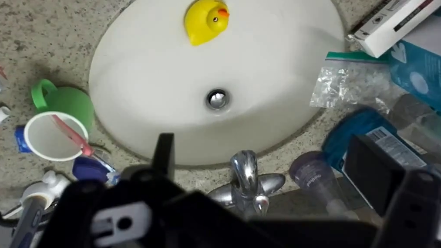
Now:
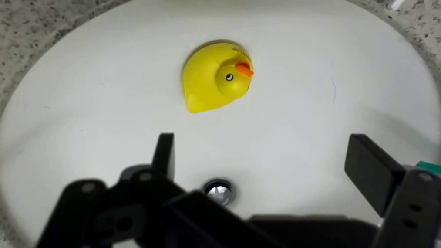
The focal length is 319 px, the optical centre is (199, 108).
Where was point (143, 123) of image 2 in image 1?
[169, 54]
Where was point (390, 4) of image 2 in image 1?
out of view
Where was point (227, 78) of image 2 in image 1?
[214, 20]
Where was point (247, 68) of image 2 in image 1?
[225, 12]
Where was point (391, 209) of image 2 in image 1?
on the gripper
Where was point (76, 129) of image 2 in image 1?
[133, 63]
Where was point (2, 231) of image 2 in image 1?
[101, 128]
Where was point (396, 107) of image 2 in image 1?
[313, 23]
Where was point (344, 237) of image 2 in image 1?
on the gripper
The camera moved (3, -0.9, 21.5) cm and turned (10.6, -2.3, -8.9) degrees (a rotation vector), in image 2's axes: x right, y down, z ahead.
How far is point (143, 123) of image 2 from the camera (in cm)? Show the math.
Same point in image 1: (169, 54)
Lens distortion: small
With the camera's turn undone = (169, 54) rotated by (-10.6, 2.3, 8.9) degrees = (186, 110)
Disparity in x = 186 - 143 = 43 px
Pixels from centre = 186 - 199 = -13 px
Depth = (focal length * move right - pixels from centre * move ahead) / disparity = (319 * 3 - (-13) * 21.5) / 43 = (957 - (-279.5)) / 43 = 1236.5 / 43 = 28.8 cm
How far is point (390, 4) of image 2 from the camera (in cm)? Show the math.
Same point in image 1: out of view, so can't triangulate
Depth by eye: about 23.0 cm
